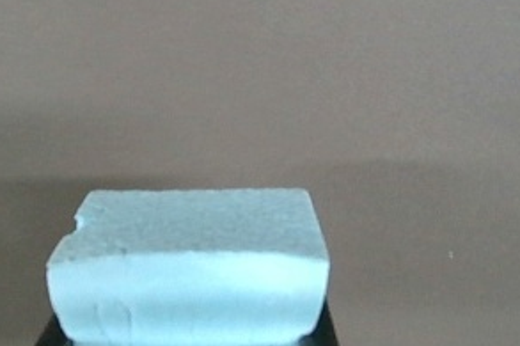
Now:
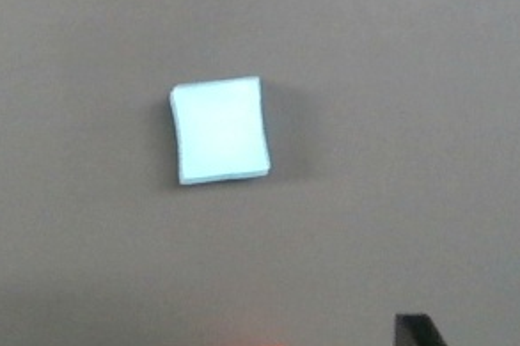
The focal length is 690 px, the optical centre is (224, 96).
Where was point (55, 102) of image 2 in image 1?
[5, 175]
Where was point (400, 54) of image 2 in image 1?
out of view
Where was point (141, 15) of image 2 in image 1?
[154, 31]
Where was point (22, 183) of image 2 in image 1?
out of view
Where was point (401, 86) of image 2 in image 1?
out of view
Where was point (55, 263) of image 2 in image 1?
out of view
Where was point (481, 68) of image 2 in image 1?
out of view
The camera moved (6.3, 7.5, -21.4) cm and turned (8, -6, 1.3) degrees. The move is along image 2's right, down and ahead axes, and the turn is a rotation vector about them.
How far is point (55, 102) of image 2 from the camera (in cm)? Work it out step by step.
In image 1: (5, 175)
Lens distortion: small
Without the rotation = (5, 175) rotated by (-8, 6, -1.3) degrees = (81, 276)
Shift in y = 276 − 102 = 174 px
Pixels from centre = 276 − 96 = 180 px
Depth = (focal length × move down − pixels from centre × move ahead) / shift = (690 × 7.5 − 180 × (-21.4)) / 174 = (5175 − (-3852)) / 174 = 9027 / 174 = 51.9 cm
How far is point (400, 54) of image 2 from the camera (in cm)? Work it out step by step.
In image 1: out of view, so can't triangulate
Depth ≈ 51.4 cm
